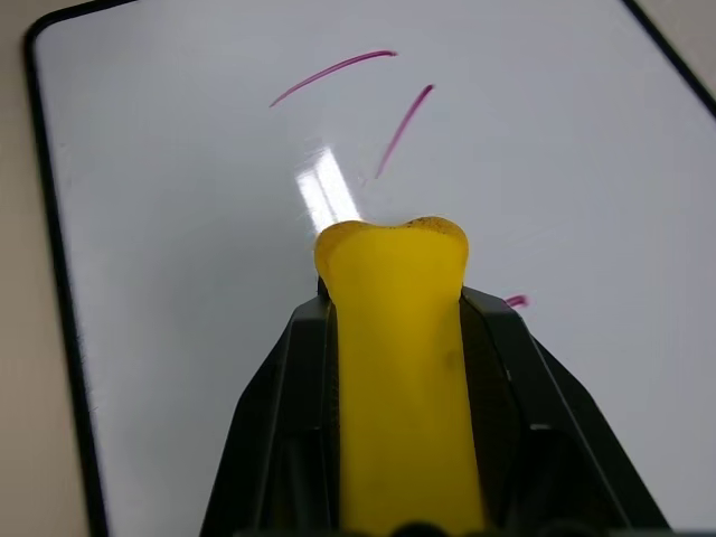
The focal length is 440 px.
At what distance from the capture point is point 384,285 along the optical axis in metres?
0.088

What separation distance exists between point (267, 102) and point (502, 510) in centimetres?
12.6

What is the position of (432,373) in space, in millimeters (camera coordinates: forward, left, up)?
(81, -15, -19)

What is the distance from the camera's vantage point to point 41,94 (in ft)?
0.460

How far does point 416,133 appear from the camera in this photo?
13.5cm

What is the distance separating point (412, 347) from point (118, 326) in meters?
0.081

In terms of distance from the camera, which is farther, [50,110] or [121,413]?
[50,110]

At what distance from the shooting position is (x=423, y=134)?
0.135 metres

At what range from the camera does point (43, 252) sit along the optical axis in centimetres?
12.4

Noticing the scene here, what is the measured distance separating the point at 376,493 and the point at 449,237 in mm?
52

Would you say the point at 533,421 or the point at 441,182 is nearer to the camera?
the point at 533,421

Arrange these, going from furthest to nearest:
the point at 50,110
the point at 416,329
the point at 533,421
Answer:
the point at 50,110
the point at 416,329
the point at 533,421

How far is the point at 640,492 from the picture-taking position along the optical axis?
0.184 ft

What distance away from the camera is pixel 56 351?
115mm

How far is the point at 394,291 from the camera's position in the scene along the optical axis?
0.288ft

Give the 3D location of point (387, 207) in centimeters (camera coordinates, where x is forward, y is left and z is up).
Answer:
(12.8, -1.0, 1.8)

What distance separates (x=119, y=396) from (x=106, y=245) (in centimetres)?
4.2

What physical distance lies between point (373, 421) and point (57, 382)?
3.45 inches

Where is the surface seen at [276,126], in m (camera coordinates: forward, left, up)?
(0.137, 0.023, 0.044)

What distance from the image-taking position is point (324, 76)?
143mm

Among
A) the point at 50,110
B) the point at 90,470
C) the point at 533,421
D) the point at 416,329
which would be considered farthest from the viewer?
the point at 50,110

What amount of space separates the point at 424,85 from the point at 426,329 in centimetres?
9.0
